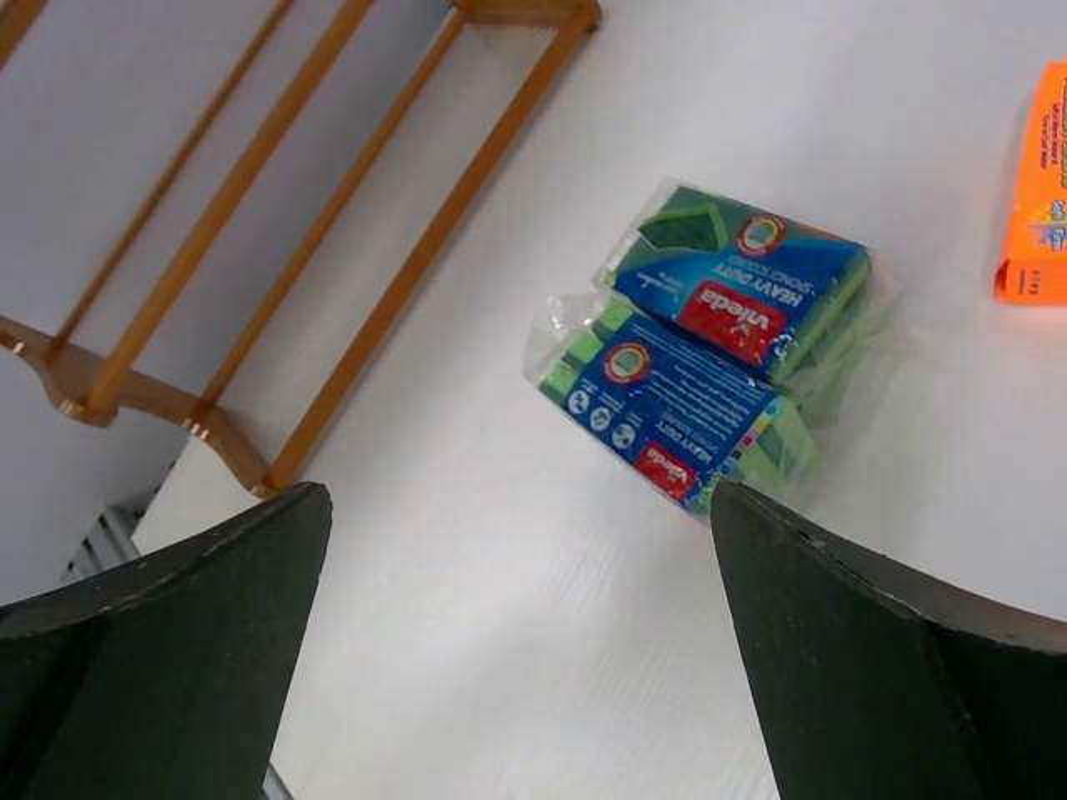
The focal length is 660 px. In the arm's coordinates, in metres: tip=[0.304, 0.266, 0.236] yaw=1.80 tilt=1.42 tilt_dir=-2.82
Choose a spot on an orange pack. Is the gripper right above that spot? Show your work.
Orange pack: at (1031, 275)
Where the gripper would land: (762, 640)
Offset right in the picture ≈ 0.148 m
Offset up in the picture ≈ 0.131 m
Picture right, in the arm's axes = (cos(yaw), sin(yaw)) = (cos(1.80), sin(1.80)) = (-0.227, 0.974)
Picture up, in the arm's axes = (-sin(yaw), cos(yaw)) = (-0.974, -0.227)
Move = offset right × picture right + offset up × picture up = 0.148 × (-0.227, 0.974) + 0.131 × (-0.974, -0.227) = (-0.161, 0.114) m
Target = tip + move = (0.304, 0.266) + (-0.161, 0.114) = (0.143, 0.380) m
Length of the move = √((-0.161)² + 0.114²) = 0.197 m
Lined up (within 0.02 m)? 0.197 ≥ 0.02, so no
